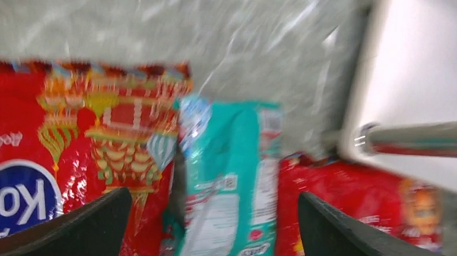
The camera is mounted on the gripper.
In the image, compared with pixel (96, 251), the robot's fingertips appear higher.
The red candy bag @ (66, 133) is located 11 centimetres from the end effector's fingertips.
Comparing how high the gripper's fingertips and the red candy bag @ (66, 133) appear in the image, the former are lower.
